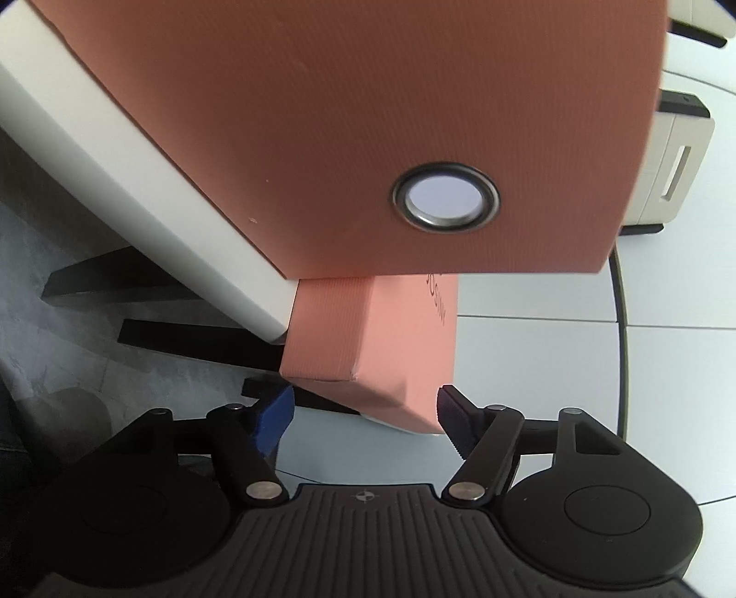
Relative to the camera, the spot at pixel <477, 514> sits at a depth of 0.052 m.
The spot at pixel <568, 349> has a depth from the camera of 0.536 m.
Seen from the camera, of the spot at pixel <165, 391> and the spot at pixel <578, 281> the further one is the spot at pixel <578, 281>.
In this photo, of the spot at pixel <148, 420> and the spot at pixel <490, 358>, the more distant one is the spot at pixel <490, 358>.
